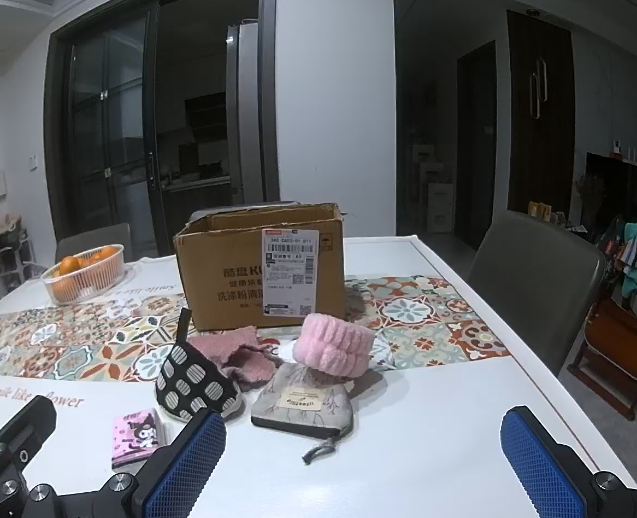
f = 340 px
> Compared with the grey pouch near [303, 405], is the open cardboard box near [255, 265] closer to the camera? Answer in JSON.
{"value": false}
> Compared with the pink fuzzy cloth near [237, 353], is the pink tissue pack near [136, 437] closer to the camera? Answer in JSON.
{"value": true}
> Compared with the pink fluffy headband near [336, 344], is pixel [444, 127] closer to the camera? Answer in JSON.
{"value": false}
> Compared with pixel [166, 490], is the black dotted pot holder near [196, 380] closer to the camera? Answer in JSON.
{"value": false}
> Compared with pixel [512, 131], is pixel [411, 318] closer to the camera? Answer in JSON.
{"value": true}
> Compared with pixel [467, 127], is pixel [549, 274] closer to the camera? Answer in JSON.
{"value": true}
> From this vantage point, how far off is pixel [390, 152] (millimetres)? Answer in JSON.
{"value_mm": 1596}
